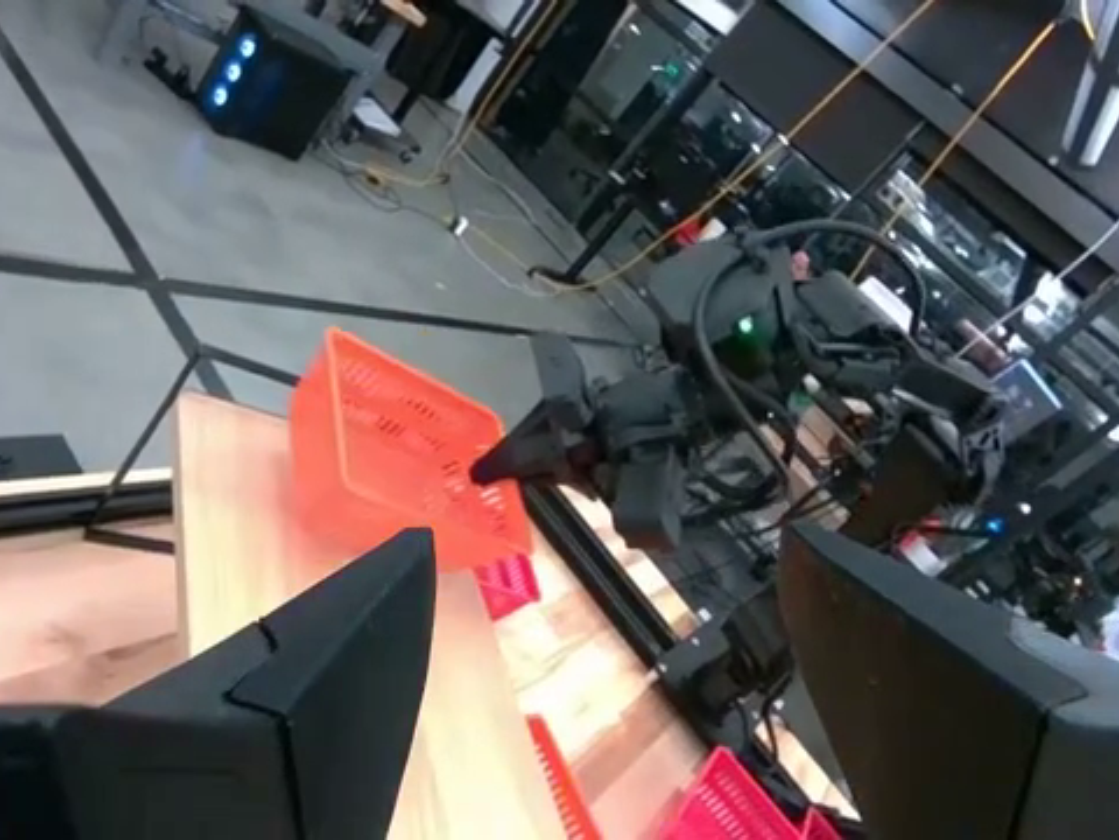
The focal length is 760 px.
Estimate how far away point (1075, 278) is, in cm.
360.1
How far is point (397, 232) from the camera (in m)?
3.888
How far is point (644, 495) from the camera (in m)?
0.450
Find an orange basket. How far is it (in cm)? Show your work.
Location: (392, 435)
Edges: (293, 413), (530, 542)
Apparent size = sqrt((530 - 293)^2 + (542 - 413)^2) = 270 px
True size: about 17.2 cm
Depth = focal length * true size / apparent size = 760 * 17.2 / 270 = 48.4 cm
